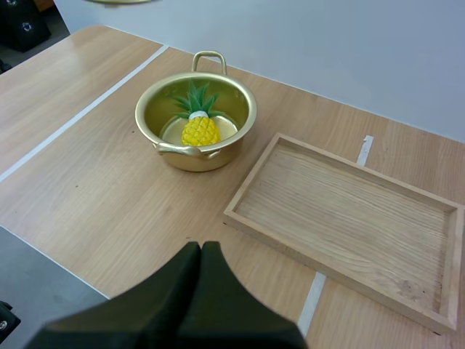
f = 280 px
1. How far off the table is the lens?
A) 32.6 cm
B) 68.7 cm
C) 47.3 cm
A) 32.6 cm
